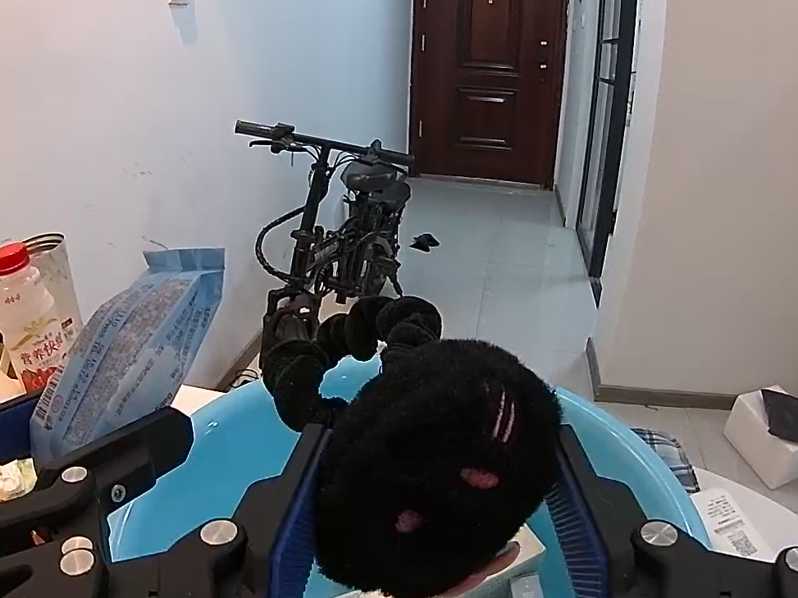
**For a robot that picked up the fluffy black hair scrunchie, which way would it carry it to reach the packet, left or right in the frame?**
left

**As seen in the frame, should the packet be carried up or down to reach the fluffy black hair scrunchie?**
down

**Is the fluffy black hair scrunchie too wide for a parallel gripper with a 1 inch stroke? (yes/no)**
yes

